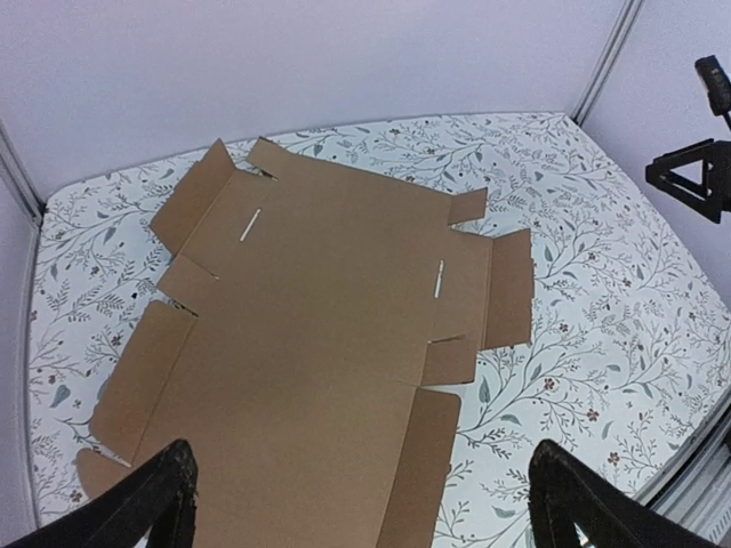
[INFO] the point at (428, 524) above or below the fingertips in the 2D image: below
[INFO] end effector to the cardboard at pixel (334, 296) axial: 333mm
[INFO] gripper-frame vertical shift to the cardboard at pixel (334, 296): 132mm down
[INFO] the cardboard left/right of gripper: left
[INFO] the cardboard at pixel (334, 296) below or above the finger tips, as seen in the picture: above
